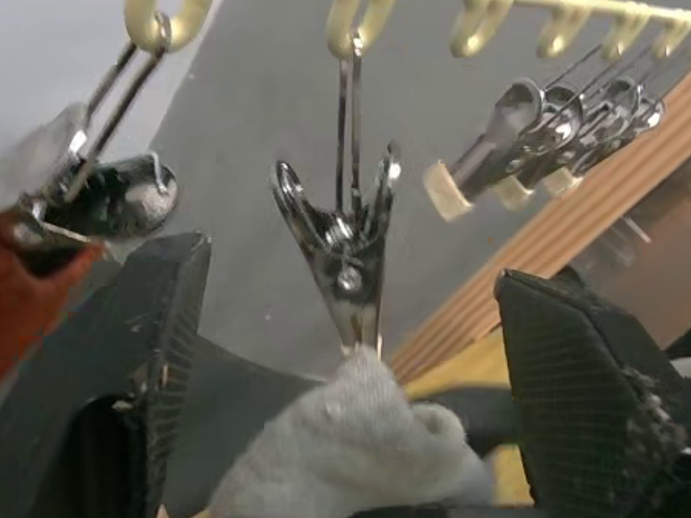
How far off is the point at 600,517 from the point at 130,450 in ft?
0.187

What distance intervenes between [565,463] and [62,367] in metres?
0.067

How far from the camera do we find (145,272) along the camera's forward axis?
0.274 ft

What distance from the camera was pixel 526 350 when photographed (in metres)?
0.102

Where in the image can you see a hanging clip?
[344,245]

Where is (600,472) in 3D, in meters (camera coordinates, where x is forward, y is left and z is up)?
(0.077, -0.032, -0.026)

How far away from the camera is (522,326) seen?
0.345 feet

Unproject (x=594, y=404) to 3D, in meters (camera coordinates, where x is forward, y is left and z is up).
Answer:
(0.080, -0.032, -0.019)

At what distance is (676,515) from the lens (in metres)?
0.069

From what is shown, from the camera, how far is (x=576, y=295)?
0.094 metres

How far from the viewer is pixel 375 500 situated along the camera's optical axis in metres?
0.119

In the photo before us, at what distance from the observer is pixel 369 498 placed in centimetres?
12.0

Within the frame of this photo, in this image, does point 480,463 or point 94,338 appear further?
point 480,463

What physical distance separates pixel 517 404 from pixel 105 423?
0.222ft

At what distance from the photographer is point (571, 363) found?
8.6 cm
